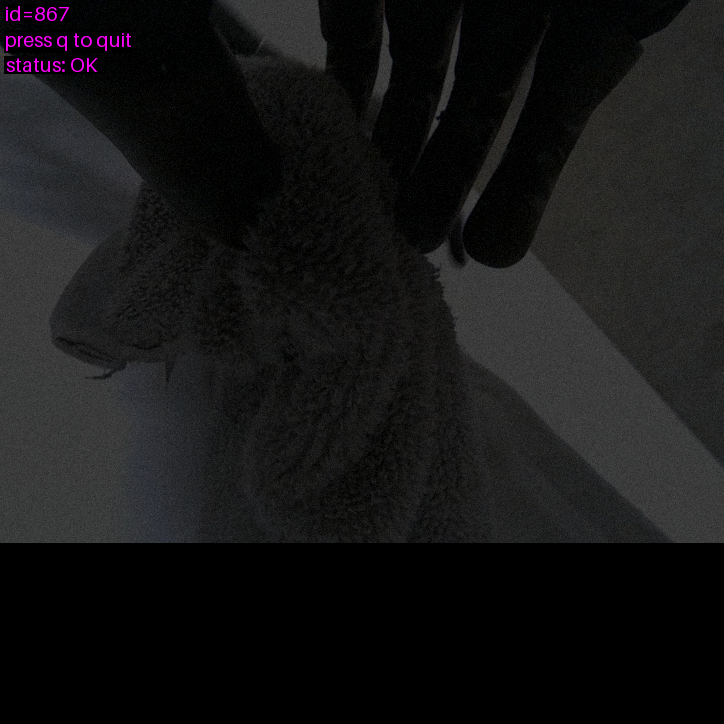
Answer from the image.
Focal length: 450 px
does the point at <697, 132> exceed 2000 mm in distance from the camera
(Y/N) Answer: N
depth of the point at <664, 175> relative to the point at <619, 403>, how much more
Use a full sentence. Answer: Compared with the point at <619, 403>, the point at <664, 175> is farther from the lens by 109 mm.
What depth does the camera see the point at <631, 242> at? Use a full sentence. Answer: The point at <631, 242> sits 686 mm from the camera.
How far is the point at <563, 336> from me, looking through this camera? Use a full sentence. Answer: The z-distance from the camera to the point at <563, 336> is 615 mm.
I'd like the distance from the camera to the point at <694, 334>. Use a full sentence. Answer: The z-distance from the camera to the point at <694, 334> is 603 mm.
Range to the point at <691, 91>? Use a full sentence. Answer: Relative to the camera, the point at <691, 91> sits at a depth of 644 mm.
